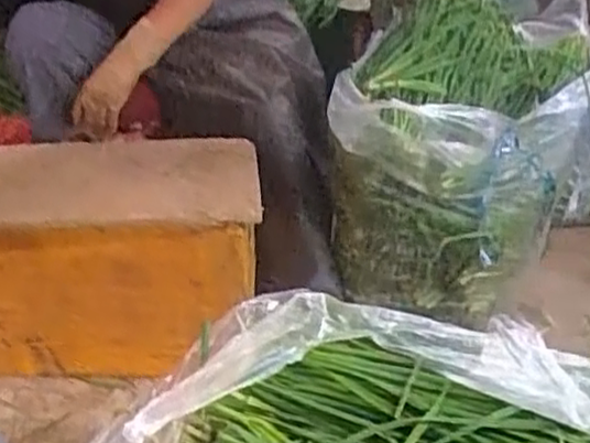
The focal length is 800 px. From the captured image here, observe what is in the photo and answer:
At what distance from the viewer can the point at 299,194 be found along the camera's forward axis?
1.517 meters

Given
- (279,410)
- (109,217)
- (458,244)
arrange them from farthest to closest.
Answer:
(458,244) > (109,217) > (279,410)

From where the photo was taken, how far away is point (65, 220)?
3.956ft

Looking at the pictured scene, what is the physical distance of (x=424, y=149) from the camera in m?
1.216

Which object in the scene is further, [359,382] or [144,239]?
[144,239]

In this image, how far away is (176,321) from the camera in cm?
130.6

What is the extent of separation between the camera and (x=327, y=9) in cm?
226.8

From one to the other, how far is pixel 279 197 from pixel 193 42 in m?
0.334

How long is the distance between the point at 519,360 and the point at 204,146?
770mm

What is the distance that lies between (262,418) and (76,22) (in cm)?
92.9

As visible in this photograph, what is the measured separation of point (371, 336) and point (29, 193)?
2.297 feet

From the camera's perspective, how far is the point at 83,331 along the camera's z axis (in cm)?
133.0

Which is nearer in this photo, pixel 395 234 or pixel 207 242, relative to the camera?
pixel 207 242

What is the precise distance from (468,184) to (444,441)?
0.636 m

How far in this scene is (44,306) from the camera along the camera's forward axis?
1.310 m

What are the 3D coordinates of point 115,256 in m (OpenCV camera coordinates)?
(-0.276, 0.053, 1.223)

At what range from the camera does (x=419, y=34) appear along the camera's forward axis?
1.528 metres

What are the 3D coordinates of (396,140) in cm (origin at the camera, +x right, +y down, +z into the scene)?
(15.5, -12.3, 122.0)

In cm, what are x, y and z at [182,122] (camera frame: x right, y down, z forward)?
(-23.5, -20.5, 165.9)

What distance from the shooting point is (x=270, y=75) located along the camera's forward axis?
1531 mm

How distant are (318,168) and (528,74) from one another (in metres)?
0.440

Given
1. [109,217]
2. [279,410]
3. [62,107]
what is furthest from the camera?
[62,107]
